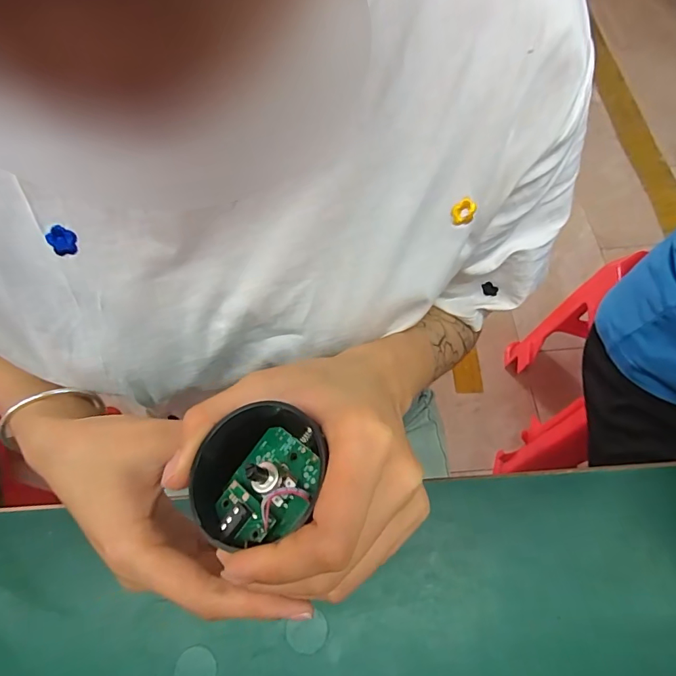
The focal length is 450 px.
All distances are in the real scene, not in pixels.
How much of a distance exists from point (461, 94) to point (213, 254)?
0.14 m

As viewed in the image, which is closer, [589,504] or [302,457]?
[302,457]

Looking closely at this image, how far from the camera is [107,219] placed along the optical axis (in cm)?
20.8

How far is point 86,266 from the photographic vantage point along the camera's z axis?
0.22 m

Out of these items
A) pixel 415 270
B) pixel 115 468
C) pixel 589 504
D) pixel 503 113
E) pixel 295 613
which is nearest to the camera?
pixel 295 613

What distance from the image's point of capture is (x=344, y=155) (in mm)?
211

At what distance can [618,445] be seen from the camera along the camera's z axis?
0.58 meters

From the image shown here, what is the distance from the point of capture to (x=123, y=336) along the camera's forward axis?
23.8 cm

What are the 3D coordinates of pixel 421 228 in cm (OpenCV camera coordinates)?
(4.3, -5.6, 23.8)

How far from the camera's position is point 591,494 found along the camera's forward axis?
347 millimetres

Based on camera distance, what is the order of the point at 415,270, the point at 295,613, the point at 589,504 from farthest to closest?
the point at 589,504 > the point at 415,270 > the point at 295,613

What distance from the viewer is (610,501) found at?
13.56 inches

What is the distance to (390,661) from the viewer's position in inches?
12.12

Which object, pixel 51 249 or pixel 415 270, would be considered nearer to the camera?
pixel 51 249

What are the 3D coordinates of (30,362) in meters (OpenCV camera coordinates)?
(-0.180, 0.015, 0.261)

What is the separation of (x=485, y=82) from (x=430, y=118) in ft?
0.09

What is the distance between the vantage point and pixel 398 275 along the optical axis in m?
0.25

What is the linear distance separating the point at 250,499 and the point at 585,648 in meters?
0.29

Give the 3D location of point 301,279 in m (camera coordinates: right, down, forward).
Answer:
(-0.019, -0.030, 0.240)

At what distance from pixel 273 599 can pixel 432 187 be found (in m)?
0.20

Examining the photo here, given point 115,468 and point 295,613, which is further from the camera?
point 115,468

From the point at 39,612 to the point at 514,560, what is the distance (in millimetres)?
361

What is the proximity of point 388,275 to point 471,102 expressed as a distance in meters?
0.09
